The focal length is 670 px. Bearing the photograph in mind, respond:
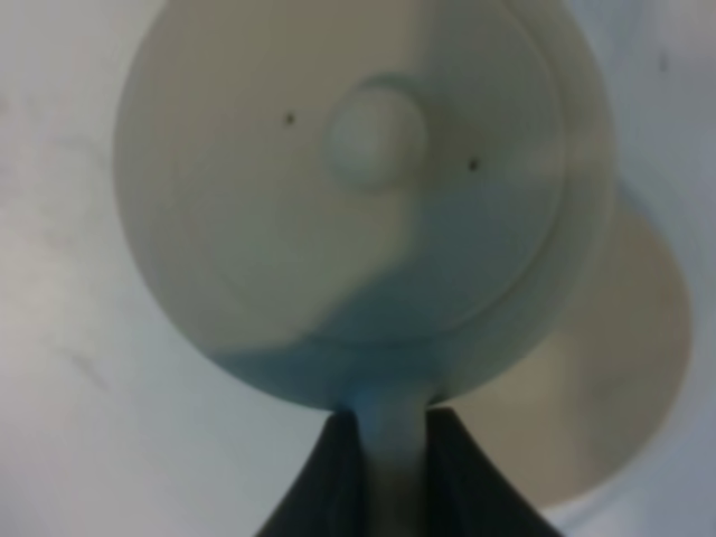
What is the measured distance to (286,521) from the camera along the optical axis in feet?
0.273

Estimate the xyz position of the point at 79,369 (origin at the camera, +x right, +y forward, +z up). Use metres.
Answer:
(-0.082, 0.201, -0.029)

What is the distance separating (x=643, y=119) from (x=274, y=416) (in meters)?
0.144

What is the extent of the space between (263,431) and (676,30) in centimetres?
17.2

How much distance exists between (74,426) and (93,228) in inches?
2.42

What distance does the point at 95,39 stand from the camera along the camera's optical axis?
0.179m

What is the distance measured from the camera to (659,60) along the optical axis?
0.653ft

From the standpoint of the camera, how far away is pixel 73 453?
207 millimetres

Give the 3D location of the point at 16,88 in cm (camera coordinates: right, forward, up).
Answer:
(-8.9, 17.9, 4.8)

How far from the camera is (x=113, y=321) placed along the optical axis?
19.9cm

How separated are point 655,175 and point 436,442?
0.142 m

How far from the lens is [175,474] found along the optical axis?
0.701 feet

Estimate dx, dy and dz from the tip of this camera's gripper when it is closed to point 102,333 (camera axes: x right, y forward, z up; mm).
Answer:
(-79, 80, 13)

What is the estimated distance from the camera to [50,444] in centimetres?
20.6

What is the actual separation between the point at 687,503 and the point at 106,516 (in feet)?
0.646

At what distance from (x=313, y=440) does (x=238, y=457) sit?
0.079ft

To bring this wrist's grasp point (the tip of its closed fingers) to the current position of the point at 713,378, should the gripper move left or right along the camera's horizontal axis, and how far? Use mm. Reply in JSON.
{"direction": "right", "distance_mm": 114}

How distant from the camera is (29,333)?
0.196m

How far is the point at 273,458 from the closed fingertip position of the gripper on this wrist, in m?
0.106

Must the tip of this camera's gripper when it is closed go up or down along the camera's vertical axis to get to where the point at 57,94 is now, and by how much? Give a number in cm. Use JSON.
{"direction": "up", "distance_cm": 7.8}

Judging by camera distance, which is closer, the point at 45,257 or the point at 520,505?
the point at 520,505

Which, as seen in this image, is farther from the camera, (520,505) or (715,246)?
(715,246)

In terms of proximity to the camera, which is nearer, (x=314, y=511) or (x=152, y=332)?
(x=314, y=511)

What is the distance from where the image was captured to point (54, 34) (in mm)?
177

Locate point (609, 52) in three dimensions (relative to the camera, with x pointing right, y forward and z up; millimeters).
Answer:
(72, 195, 63)
